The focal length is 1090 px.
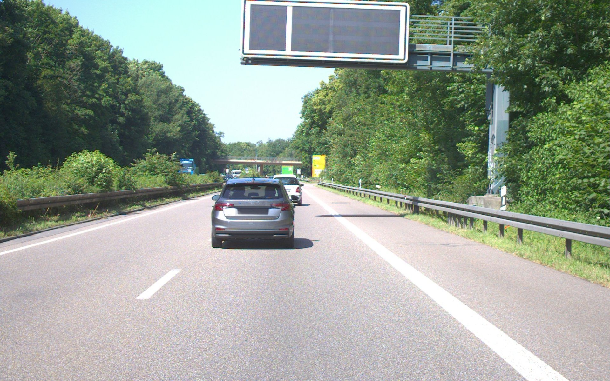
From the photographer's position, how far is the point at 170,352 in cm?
921

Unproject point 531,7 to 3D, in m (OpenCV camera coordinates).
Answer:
(6.22, -4.85, 29.60)

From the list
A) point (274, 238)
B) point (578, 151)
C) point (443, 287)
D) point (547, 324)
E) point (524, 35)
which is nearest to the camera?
point (547, 324)

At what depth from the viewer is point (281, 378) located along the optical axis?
8071 mm

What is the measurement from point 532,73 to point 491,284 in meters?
16.6

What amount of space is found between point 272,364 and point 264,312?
325 centimetres

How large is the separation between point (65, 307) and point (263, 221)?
8.91 m

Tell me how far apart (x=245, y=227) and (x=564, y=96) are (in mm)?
9737

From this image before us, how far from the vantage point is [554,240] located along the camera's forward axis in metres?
23.2

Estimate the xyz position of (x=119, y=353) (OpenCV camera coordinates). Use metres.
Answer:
(-1.53, 1.39, 9.09)

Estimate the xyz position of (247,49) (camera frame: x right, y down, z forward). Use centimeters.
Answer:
(-182, -451, 3603)

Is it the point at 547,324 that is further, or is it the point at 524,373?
the point at 547,324

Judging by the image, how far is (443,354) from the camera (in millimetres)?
9230

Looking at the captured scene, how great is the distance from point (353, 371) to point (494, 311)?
4063 mm

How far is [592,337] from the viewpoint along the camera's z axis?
10254mm

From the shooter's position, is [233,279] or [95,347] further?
[233,279]

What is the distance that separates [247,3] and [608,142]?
17415 millimetres

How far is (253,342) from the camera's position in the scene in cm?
984

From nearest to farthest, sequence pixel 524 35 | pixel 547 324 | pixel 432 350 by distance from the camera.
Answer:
pixel 432 350 < pixel 547 324 < pixel 524 35

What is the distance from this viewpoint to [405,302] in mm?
12902

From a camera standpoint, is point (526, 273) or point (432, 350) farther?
point (526, 273)

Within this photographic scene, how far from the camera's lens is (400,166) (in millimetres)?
62821

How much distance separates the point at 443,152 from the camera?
53865 mm
